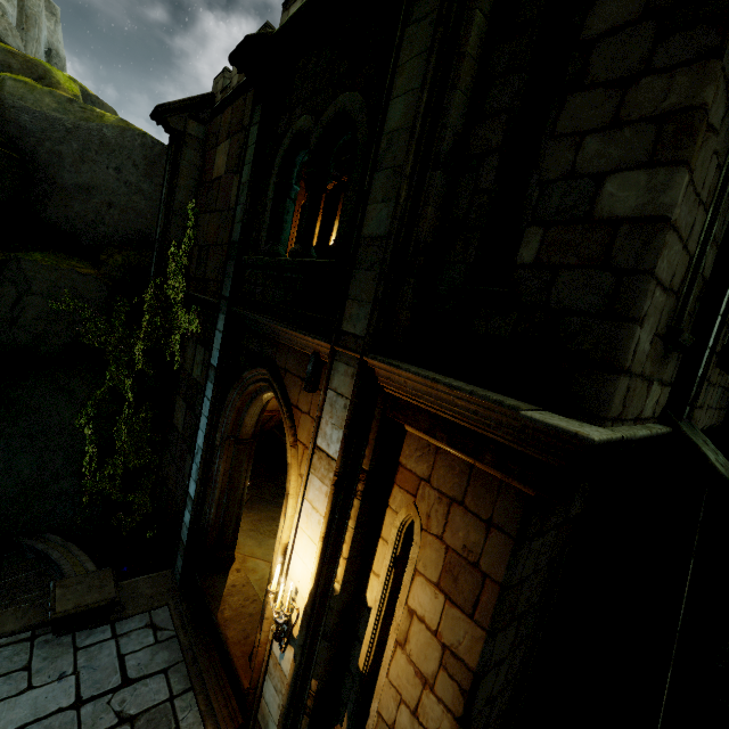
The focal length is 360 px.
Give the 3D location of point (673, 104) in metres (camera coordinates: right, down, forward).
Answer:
(1.84, -1.55, 2.16)

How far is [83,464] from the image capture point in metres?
9.27

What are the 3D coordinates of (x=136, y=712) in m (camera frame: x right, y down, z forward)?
(-3.14, 4.78, 5.01)

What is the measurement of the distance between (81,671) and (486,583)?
6.34 metres

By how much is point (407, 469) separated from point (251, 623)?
4.37 meters

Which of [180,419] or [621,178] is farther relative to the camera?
[180,419]

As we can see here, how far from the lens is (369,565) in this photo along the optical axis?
12.6ft

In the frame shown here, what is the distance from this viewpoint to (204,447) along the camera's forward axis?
6.66m

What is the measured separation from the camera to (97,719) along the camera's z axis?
4.84 meters

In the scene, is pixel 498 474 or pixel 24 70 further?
pixel 24 70

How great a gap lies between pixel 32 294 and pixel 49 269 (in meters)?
0.77

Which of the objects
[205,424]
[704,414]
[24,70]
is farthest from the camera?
[24,70]

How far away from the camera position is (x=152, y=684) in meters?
5.40

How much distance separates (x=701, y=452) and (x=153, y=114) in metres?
11.9

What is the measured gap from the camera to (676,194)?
2143 mm

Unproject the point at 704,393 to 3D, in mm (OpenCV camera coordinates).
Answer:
(3524, 301, 3777)

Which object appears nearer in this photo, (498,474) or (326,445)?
(498,474)

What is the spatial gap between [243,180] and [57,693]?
8141 mm

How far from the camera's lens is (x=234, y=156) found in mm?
7539

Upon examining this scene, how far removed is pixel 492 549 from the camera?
9.31 ft

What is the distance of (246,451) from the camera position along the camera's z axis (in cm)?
668

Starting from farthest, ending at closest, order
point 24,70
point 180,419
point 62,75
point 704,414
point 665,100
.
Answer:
point 62,75 → point 24,70 → point 180,419 → point 704,414 → point 665,100

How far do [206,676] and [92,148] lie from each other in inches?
510
